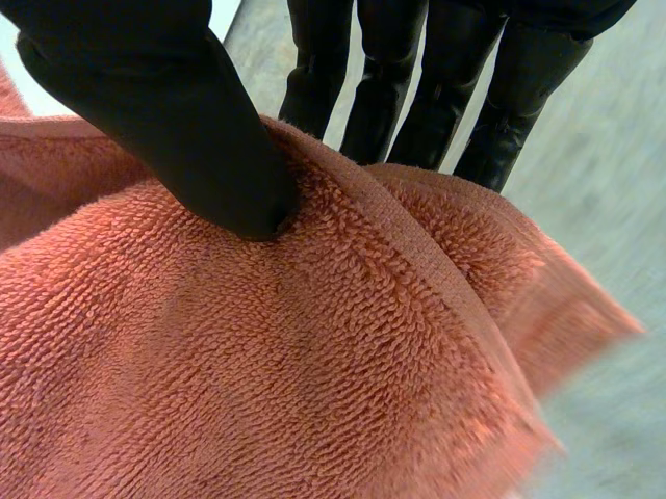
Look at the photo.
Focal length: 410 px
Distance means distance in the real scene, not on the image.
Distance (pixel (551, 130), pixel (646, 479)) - 46 cm
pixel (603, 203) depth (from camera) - 54 cm
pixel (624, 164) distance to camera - 52 cm
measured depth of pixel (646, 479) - 50 cm
